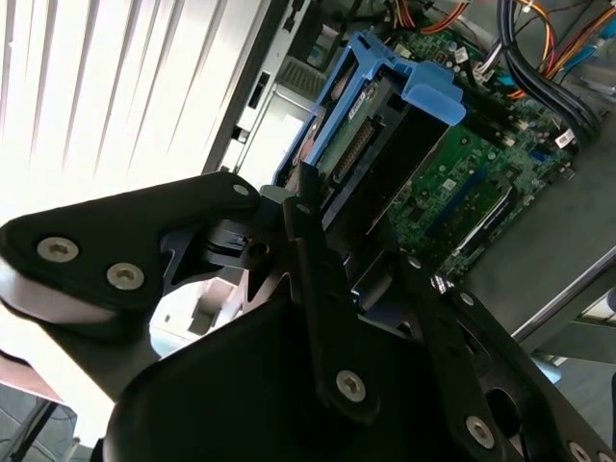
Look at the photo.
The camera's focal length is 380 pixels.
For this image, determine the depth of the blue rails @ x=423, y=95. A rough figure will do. The camera is 4 in from the blue rails @ x=423, y=95.
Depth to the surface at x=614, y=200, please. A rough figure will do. Depth: 14 in.
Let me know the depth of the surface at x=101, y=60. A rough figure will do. It's about 16 in away.
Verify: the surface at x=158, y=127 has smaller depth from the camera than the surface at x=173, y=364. Nope.
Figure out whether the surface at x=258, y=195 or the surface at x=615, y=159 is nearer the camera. Going with the surface at x=258, y=195.
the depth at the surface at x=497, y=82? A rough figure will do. 15 in or so.
